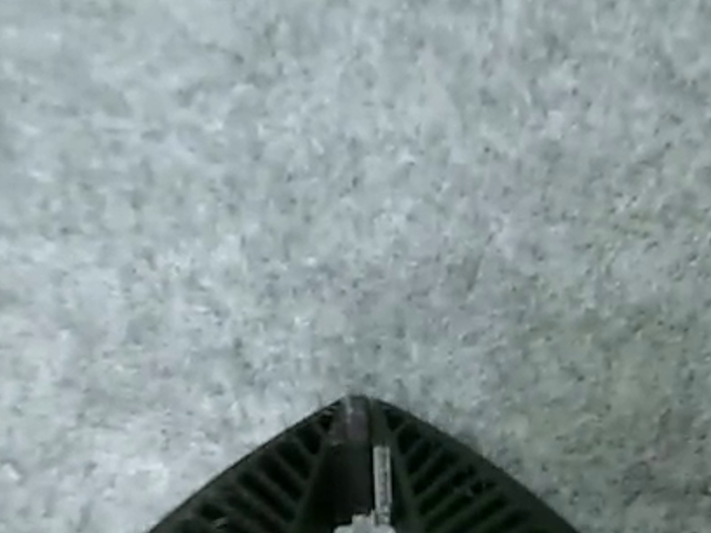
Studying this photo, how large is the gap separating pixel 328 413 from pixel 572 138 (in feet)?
0.175

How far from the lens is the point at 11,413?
11.8cm

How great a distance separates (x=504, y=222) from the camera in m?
0.113

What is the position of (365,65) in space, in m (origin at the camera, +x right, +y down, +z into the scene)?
(0.001, -0.027, 0.108)

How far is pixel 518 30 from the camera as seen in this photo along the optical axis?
0.353 feet

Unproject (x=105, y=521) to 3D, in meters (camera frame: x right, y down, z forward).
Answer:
(-0.038, 0.039, 0.121)

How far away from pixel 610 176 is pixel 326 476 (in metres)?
0.058

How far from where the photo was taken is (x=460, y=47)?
108 mm

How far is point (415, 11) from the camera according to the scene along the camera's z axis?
107 millimetres

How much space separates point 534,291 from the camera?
4.56 inches

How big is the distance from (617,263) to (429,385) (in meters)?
0.033

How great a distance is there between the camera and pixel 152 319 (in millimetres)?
115

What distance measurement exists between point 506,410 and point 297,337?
34 millimetres

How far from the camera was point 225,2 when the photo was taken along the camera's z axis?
4.20 inches

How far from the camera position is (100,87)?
10.9cm

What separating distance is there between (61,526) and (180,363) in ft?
0.103

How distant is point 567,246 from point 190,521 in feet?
0.208

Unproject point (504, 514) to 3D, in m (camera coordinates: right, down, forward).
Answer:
(0.019, 0.031, 0.097)
